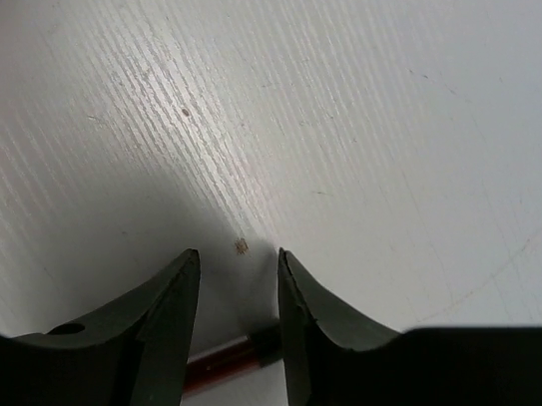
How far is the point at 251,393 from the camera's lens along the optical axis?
0.518ft

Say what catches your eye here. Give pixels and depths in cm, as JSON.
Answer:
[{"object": "lipstick tube", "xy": [232, 355], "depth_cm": 15.4}]

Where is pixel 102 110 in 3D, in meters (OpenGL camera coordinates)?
(-0.060, 0.033, -0.137)

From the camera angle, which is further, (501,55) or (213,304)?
(501,55)

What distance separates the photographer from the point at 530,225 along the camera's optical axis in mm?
192

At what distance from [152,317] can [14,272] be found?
0.263 ft

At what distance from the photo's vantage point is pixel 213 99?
14.7 centimetres

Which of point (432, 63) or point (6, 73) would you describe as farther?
point (432, 63)

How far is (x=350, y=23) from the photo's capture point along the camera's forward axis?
6.34 inches

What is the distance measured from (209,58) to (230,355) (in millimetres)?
116

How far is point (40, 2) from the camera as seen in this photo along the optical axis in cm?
13.0

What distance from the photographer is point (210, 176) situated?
14.9 centimetres

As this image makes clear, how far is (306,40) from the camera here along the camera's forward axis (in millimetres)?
156

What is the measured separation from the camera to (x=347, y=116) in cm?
16.3

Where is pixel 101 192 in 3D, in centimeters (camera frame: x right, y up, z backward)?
(-6.1, 0.4, -13.8)

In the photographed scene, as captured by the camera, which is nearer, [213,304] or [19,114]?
[19,114]

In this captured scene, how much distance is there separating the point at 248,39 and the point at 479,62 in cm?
10.6

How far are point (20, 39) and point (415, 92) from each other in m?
0.152
